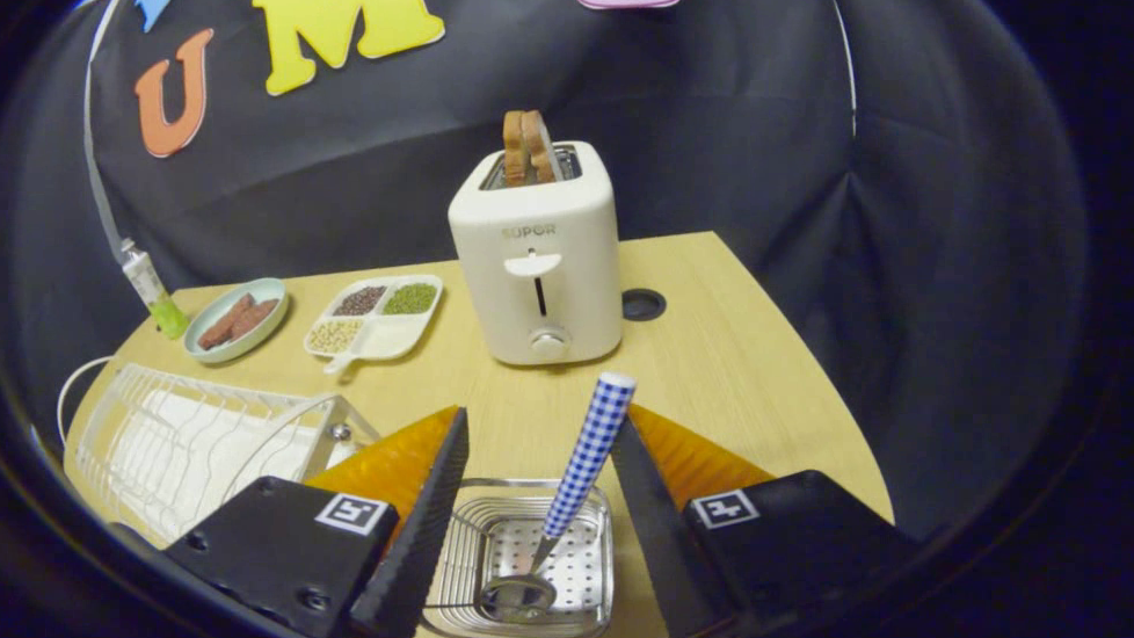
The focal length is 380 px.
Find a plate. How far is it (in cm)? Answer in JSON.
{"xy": [267, 289], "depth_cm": 49.5}
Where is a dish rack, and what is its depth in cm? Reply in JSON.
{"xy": [494, 533], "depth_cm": 16.0}
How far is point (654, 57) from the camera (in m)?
0.446
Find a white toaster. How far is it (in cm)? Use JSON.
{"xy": [535, 234], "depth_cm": 23.7}
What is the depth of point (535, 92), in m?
0.480
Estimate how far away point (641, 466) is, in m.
0.099
